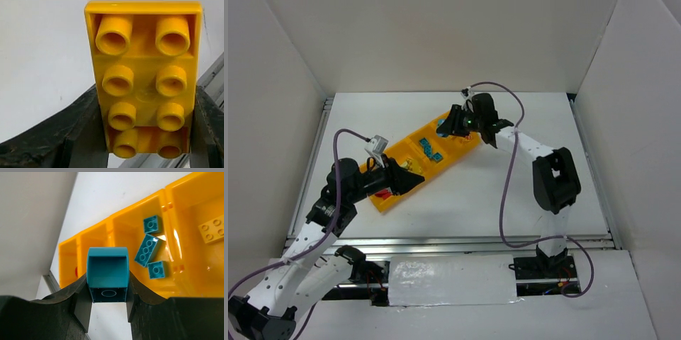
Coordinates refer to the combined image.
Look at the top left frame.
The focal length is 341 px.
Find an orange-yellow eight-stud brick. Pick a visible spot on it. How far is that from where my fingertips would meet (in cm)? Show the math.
Where the fingertips would meet: pixel (149, 90), depth: about 14.9 cm
Orange-yellow eight-stud brick: pixel (144, 58), depth: about 10.1 cm
Forward = object depth - fingertip depth = 10.1 - 14.9 = -4.8 cm
Right of the fingertips: about 0.1 cm
Down from the fingertips: about -1.5 cm
Straight-line distance = sqrt(forward^2 + right^2 + down^2) = sqrt((-4.8)^2 + 0.1^2 + (-1.5)^2) = 5.0 cm
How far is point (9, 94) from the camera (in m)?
0.371
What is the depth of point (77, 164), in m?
0.091
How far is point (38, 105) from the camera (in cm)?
38.6
